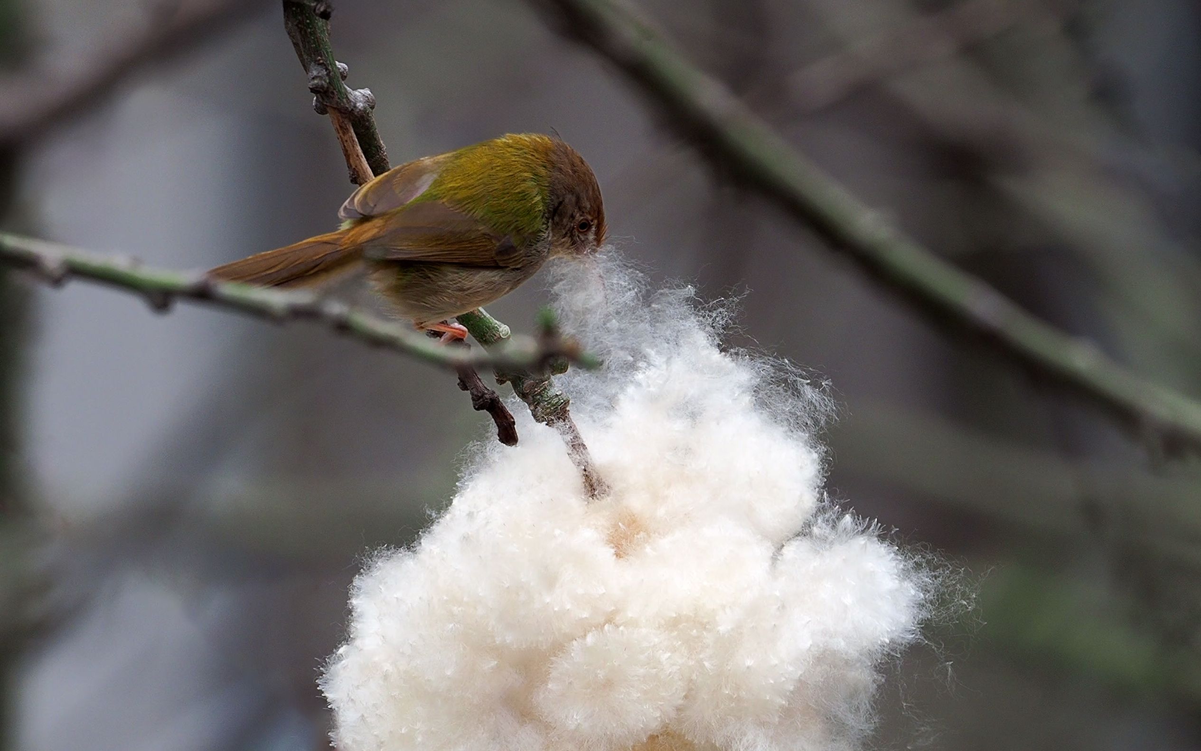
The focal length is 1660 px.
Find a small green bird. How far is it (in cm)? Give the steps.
Location: (451, 227)
Endpoints: (216, 277), (598, 191)
Size in the image = √((598 − 216)² + (277 − 191)²) = 392 px
True size ≈ 9.3 cm
Depth = focal length × true size ÷ size in the image = 1660 × 9.3 ÷ 392 = 39.4 cm
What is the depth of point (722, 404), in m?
0.37
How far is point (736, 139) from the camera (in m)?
0.37
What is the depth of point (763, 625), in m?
0.34
